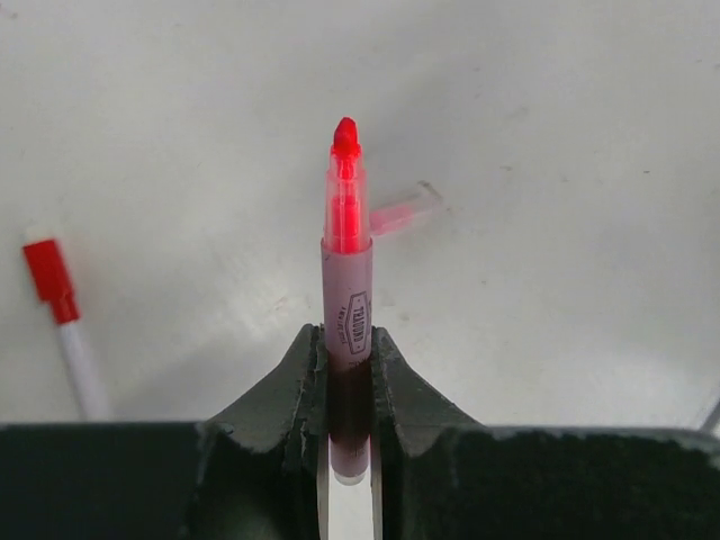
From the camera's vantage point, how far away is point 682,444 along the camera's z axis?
3.3 cm

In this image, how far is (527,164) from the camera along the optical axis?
297 mm

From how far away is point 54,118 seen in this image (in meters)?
0.21

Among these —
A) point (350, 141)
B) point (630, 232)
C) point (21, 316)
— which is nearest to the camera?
point (350, 141)

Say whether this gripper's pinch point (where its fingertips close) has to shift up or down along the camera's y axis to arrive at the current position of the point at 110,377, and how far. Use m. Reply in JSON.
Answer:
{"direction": "down", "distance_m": 0.025}

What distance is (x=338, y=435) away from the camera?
119 millimetres

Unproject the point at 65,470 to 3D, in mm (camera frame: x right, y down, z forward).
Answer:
(-19, 13, 32)

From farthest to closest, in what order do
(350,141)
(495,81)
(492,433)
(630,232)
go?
1. (630,232)
2. (495,81)
3. (350,141)
4. (492,433)

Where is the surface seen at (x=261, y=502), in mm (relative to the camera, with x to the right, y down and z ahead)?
(-10, 25, 51)

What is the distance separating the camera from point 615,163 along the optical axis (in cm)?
32.5

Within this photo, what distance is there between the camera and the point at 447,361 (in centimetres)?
26.2

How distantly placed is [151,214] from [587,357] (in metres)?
0.26

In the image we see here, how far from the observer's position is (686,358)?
1.080ft

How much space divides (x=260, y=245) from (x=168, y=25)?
11.2 centimetres

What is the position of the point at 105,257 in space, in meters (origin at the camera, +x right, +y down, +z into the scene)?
(-0.109, -0.006, 0.208)

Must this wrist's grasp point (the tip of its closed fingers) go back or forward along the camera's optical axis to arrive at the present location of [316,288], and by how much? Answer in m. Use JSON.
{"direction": "forward", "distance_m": 0.091}

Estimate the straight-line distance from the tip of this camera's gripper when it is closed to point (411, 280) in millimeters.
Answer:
115

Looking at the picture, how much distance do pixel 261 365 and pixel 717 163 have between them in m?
0.36

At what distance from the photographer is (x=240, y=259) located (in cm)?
22.8

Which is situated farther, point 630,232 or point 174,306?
point 630,232

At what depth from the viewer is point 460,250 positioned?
273mm

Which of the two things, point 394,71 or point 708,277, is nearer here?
point 394,71

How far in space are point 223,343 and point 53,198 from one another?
0.308ft

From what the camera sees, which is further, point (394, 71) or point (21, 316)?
point (394, 71)

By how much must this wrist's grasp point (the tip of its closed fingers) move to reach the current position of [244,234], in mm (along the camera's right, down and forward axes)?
(-52, -36, 81)

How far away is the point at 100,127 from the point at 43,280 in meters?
0.07

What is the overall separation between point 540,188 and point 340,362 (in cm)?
23.0
